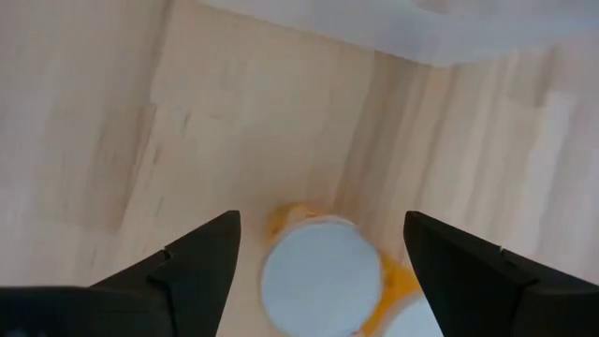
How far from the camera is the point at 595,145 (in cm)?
20.4

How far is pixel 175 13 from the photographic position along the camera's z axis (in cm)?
15.8

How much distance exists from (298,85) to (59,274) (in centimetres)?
16.1

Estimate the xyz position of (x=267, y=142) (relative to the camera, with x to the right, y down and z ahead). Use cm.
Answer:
(-1.7, -1.5, 16.9)

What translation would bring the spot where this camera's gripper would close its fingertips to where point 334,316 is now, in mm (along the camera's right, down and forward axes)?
(3, 34, 0)

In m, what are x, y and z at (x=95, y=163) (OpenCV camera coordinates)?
(-0.105, -0.004, 0.156)

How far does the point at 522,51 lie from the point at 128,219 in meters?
0.256

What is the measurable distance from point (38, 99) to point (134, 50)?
5.3 centimetres

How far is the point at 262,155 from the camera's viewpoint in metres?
0.170

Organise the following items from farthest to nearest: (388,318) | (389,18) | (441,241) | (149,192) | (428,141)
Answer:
1. (428,141)
2. (149,192)
3. (389,18)
4. (388,318)
5. (441,241)

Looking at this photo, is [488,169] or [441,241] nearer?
[441,241]

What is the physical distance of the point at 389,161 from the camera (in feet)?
0.594

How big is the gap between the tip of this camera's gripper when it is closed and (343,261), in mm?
15

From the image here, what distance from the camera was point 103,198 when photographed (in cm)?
15.7

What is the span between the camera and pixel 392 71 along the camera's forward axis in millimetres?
178

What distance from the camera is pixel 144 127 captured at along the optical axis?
159 millimetres

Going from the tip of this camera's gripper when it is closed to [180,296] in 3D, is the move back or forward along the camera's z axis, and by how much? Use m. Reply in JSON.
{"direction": "back", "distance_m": 0.046}

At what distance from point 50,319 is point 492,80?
0.228 meters

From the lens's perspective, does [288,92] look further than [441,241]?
Yes

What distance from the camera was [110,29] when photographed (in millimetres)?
154

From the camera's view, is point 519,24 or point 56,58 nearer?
point 519,24

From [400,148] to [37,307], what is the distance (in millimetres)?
175

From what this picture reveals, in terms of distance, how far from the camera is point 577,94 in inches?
7.83

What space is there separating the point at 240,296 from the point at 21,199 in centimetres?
12.3

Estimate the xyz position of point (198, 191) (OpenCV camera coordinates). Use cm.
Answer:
(-5.4, 1.2, 16.5)

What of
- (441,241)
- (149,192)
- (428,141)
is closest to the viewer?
(441,241)

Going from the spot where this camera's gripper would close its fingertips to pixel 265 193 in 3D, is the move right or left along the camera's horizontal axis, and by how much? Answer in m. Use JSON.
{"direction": "left", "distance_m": 0.029}
